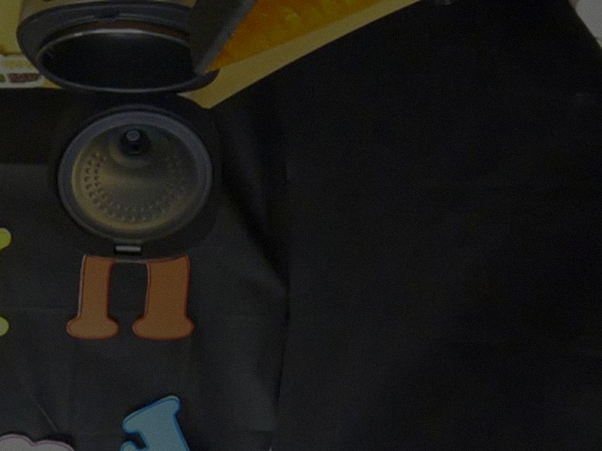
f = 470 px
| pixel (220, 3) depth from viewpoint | 12.0 cm. |
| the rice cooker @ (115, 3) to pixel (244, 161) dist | 85.7 cm. |
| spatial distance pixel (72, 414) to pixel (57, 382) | 10.8 cm. |
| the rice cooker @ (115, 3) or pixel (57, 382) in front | The rice cooker @ (115, 3). |
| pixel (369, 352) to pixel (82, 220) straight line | 80.3 cm. |
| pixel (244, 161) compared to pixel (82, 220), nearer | Pixel (82, 220). |
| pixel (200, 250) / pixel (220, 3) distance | 103.5 cm. |
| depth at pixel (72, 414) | 93.0 cm. |
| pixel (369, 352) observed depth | 109.3 cm. |
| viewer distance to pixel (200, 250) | 111.8 cm. |
